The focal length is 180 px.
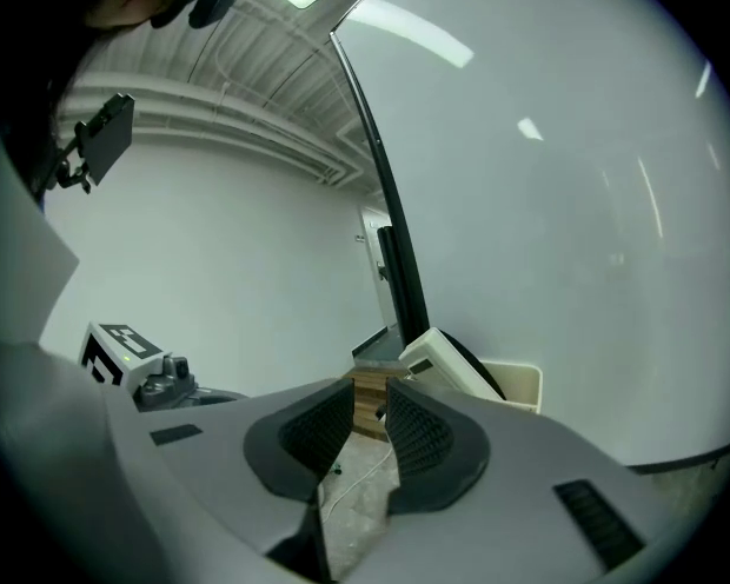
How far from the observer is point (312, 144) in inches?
57.64

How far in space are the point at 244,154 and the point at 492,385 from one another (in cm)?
216.5

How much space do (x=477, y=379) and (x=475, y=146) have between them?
0.687 ft

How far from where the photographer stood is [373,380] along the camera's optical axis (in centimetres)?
157.0

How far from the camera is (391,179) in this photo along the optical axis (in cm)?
19.7

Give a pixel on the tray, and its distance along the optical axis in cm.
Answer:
(518, 384), 11.7 cm

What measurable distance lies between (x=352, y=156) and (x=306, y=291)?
1.788m

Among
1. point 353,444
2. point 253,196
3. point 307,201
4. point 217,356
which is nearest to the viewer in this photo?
point 217,356

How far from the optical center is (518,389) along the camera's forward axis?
0.371 ft

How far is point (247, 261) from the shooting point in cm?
122.8

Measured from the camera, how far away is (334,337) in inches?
72.18

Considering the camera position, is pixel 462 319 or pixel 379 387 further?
pixel 379 387

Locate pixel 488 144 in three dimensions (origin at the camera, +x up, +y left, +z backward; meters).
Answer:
(0.130, -0.107, -0.109)

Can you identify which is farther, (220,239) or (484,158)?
(220,239)

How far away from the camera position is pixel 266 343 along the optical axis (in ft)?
4.076

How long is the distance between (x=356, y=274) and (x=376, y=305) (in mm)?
565

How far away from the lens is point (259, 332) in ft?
3.984

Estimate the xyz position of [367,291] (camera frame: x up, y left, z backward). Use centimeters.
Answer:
(0.8, -4.1, -248.1)
